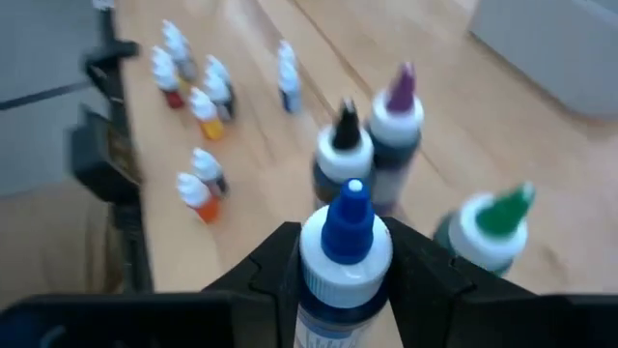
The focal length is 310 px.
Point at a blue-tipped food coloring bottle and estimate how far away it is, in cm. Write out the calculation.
Location: (345, 253)
Edges: (302, 262), (389, 265)
Apparent span = √((389 - 302)² + (265 - 262)²) = 87 px
Actual span ≈ 2.3 cm
Distance = focal length · actual span / apparent span = 310 · 2.3 / 87 = 8.2 cm
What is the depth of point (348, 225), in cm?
7.3
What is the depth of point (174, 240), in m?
0.23
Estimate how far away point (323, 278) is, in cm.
7.8
